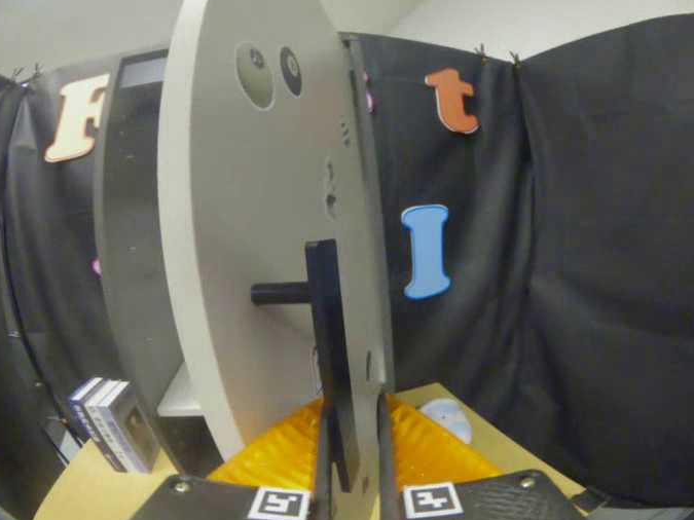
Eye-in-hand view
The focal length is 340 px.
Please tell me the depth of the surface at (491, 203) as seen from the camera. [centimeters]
98.0 cm or so.
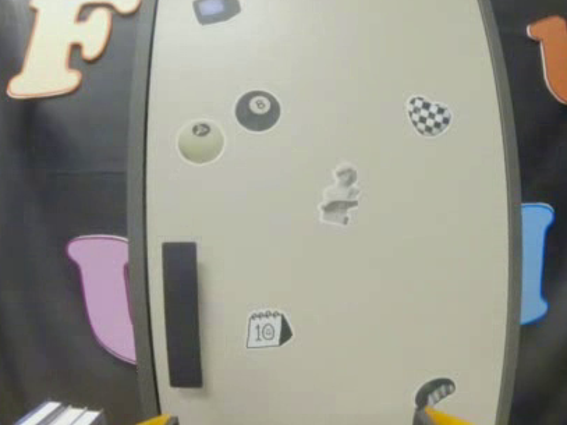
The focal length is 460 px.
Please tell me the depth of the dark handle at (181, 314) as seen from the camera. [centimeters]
38.9 cm or so.
